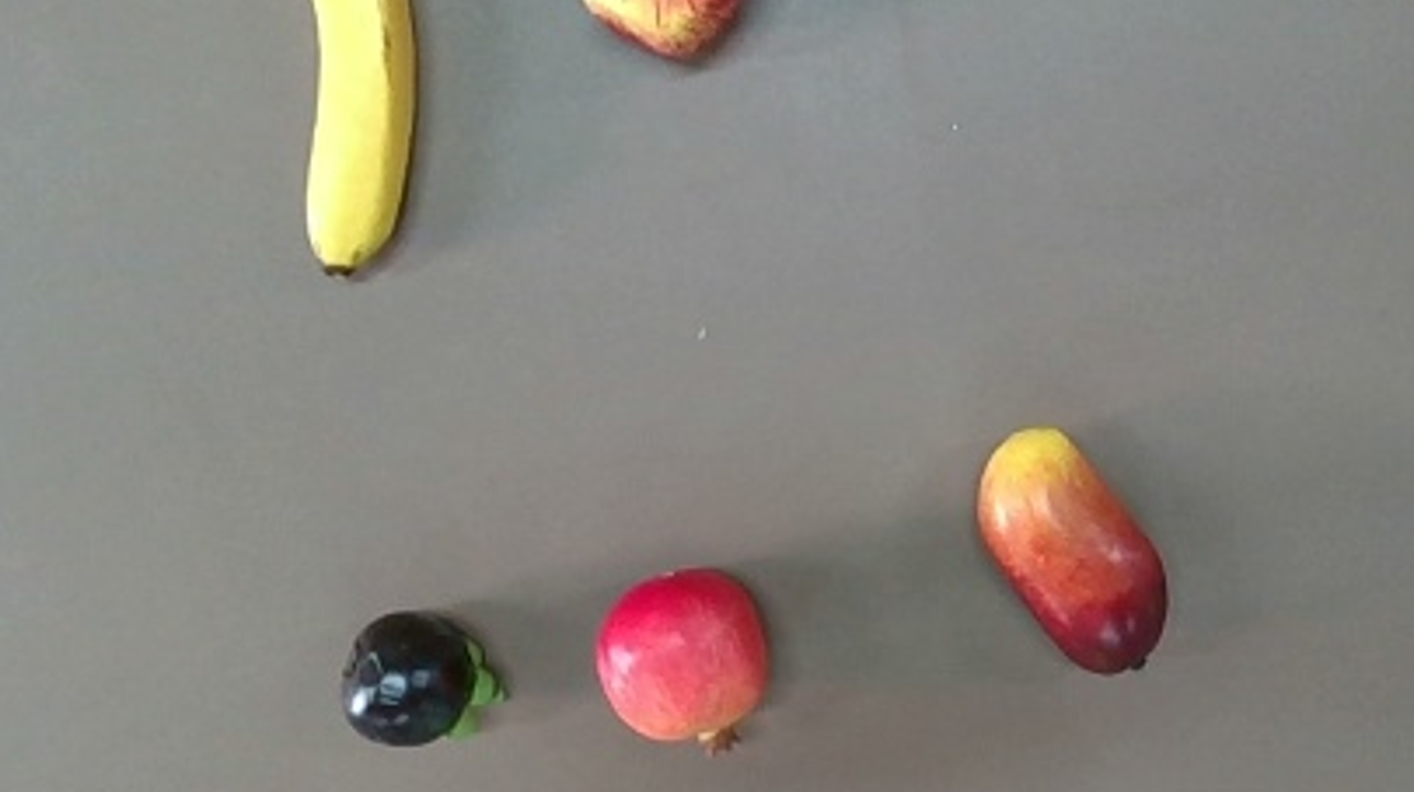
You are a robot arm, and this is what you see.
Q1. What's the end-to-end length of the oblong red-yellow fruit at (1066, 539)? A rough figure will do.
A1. 11 cm

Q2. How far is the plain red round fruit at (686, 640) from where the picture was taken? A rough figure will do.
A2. 60 cm

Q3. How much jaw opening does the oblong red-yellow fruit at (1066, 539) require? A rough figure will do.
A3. 6 cm

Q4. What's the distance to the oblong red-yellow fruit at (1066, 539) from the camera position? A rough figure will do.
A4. 60 cm

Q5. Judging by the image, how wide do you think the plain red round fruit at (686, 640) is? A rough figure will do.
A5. 7 cm

